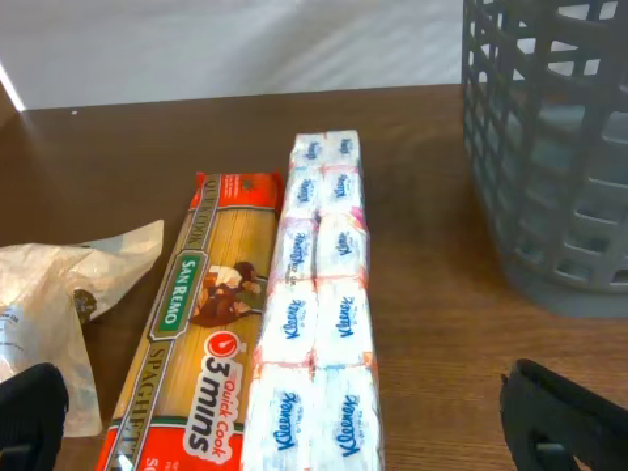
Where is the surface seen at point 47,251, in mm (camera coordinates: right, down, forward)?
(-183, 11, 284)

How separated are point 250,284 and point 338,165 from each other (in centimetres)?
10.5

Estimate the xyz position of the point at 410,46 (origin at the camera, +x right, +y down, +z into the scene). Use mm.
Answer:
(124, -244, 551)

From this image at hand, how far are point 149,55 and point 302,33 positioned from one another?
8.74 inches

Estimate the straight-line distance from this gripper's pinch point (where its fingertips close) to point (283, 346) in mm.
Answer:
104

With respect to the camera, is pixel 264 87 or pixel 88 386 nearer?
pixel 88 386

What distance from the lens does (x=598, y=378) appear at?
0.808ft

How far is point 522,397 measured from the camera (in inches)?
3.41

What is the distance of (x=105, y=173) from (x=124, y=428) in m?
0.350

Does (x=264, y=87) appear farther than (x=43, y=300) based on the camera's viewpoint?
Yes

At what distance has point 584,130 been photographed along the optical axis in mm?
200

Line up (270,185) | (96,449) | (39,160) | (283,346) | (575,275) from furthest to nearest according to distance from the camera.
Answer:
(39,160) > (270,185) > (575,275) > (96,449) > (283,346)

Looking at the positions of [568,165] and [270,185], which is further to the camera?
[270,185]

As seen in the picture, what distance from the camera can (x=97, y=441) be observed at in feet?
0.773

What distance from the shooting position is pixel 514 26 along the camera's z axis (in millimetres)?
236

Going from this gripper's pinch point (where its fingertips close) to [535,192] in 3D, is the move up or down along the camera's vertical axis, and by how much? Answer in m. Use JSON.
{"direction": "up", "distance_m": 0.058}

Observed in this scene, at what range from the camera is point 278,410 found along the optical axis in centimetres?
7.0

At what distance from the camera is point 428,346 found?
0.272m

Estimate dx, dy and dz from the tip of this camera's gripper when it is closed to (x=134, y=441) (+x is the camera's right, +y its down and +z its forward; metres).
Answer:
(-0.085, 0.069, 0.112)

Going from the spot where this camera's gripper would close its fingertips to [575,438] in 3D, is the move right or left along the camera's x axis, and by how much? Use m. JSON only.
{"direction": "right", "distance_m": 0.049}

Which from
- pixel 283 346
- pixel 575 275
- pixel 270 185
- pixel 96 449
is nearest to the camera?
pixel 283 346

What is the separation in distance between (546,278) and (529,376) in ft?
0.754

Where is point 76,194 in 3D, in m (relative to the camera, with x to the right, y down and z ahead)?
(-0.261, -0.045, 0.455)

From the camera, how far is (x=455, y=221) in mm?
362

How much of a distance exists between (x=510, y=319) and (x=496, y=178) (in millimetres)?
98

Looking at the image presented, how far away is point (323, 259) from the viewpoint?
23.8cm
